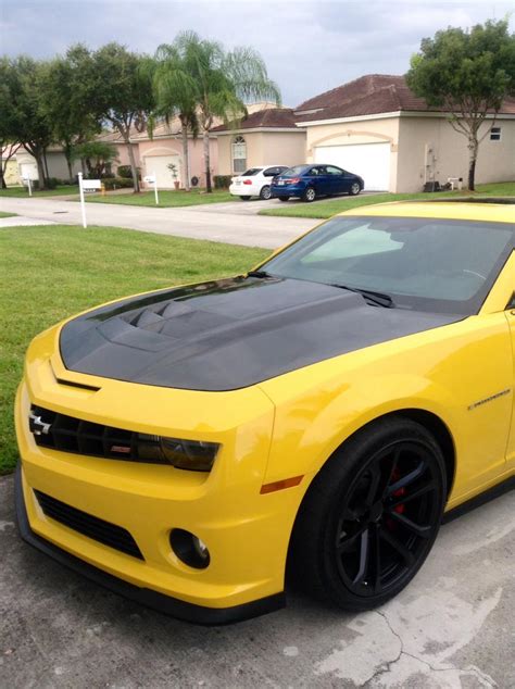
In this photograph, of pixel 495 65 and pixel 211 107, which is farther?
pixel 211 107

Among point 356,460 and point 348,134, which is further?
point 348,134

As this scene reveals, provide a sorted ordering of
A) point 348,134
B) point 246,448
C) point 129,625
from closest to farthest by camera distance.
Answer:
point 246,448 → point 129,625 → point 348,134

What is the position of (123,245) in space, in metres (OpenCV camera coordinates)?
(-2.66, -1.97, 12.84)

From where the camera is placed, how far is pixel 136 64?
1356 inches

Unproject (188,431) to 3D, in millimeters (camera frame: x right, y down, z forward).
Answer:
(-218, 277, 2045)

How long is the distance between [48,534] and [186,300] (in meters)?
1.28

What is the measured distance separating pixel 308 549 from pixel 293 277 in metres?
1.75

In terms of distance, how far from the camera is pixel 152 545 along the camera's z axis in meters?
2.13

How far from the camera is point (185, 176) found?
123ft

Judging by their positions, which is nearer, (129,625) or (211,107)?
(129,625)

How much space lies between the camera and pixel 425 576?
8.93 ft

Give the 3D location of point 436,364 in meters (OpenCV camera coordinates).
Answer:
(0.70, 0.08, 2.52)

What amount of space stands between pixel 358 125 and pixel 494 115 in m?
5.66

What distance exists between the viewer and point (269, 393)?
2.13m

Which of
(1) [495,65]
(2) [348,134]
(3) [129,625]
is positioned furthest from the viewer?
(2) [348,134]

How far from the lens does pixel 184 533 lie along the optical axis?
2.12 m

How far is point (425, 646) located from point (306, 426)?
95 centimetres

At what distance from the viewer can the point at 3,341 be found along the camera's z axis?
230 inches

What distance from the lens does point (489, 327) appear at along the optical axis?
2771 millimetres

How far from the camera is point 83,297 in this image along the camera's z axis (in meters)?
7.76

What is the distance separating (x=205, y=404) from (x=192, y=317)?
814 mm

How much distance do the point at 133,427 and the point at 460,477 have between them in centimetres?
142
